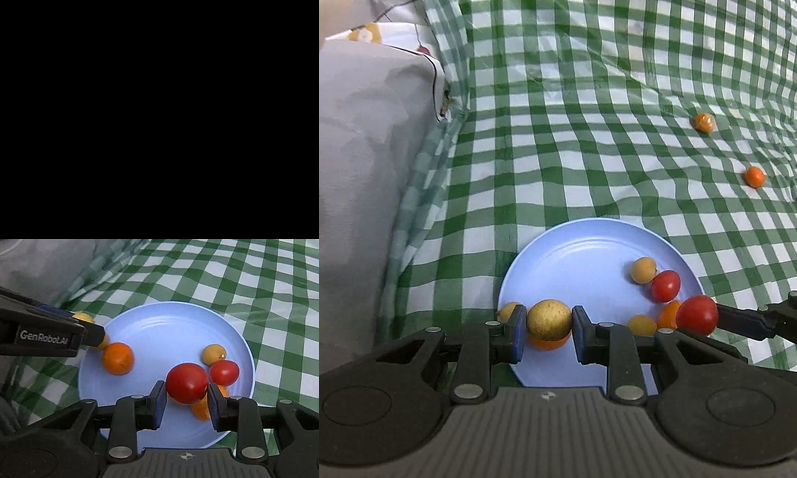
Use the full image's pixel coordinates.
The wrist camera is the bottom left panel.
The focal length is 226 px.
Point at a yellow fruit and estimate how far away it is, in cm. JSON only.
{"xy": [213, 354], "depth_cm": 25.5}
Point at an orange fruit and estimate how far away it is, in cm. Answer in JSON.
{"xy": [118, 359], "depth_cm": 24.4}
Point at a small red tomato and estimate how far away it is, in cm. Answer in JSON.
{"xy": [224, 372], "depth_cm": 23.7}
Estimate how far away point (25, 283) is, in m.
0.251
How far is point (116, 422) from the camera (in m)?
0.074
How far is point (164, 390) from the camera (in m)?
0.129
